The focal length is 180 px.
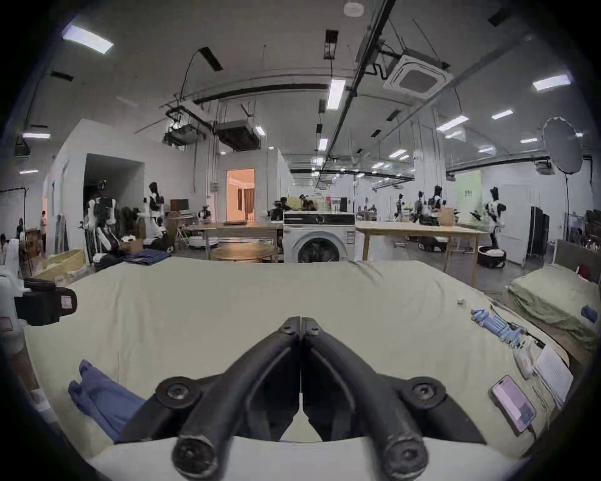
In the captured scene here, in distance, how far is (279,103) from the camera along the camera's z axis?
18.410 feet

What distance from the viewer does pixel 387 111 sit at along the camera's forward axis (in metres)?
5.610

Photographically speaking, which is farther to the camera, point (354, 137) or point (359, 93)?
point (354, 137)

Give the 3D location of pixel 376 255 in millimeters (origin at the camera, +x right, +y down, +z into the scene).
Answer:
(1581, 303, 3502)

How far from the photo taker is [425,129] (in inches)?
185.07

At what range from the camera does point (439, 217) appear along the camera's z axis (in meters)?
1.898

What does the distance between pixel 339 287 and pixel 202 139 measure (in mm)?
6573

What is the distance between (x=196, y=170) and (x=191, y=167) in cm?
25.6

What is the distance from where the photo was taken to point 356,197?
771.2 cm

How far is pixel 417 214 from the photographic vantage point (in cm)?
460.9

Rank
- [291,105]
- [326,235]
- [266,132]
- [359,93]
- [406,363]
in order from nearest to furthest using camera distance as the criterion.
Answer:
[406,363] < [326,235] < [359,93] < [291,105] < [266,132]

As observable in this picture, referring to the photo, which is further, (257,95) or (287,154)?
(287,154)

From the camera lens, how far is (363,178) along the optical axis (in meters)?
7.553

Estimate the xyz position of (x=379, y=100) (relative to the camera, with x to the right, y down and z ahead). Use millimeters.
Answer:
(3018, -5324, 4981)

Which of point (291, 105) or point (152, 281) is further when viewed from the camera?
point (291, 105)

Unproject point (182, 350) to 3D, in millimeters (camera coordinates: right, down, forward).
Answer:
(-269, 250, 294)

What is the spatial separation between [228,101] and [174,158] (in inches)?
114.90

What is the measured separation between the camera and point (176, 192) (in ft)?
15.530

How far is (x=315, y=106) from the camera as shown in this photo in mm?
5931

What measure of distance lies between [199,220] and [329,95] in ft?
12.899

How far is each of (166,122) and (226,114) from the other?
7.249 feet

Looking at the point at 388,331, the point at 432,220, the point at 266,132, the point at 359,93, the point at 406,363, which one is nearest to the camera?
the point at 406,363

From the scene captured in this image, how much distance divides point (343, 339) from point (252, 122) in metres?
8.710
